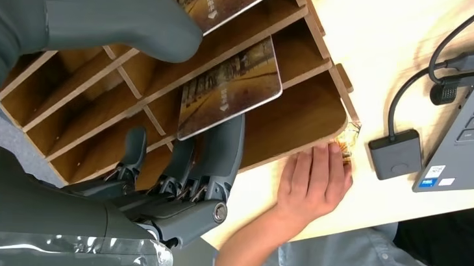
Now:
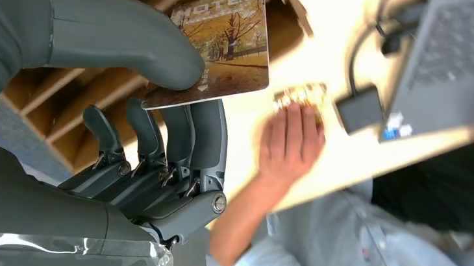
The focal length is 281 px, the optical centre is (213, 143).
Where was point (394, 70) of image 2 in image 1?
[442, 117]
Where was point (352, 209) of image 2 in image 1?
[372, 248]
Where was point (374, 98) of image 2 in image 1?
[415, 144]
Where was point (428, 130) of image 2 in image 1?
[472, 184]
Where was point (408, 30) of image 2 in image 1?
[467, 77]
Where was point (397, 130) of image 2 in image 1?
[436, 179]
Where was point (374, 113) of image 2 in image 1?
[412, 159]
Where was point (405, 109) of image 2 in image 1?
[448, 161]
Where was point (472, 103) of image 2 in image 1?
out of view
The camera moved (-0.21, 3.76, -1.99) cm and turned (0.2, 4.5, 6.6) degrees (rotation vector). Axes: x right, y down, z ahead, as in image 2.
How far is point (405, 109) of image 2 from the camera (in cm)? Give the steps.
In image 1: (448, 161)
Lens distortion: small
Corrected for the turn = (448, 161) rotated by (-0.2, -4.5, -6.6) degrees = (413, 137)
Disparity in y = 137 − 109 = 28 px
Pixels from centre = 137 − 143 = -6 px
Depth = (focal length × move down − pixels from centre × move ahead) ÷ disparity = (281 × 3.76 − (-6) × (-1.99)) ÷ 28 = (1056.56 − 11.94) ÷ 28 = 1044.62 ÷ 28 = 37.3 cm
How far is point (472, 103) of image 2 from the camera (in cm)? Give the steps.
In image 1: out of view, so can't triangulate
Depth ≈ 38.7 cm
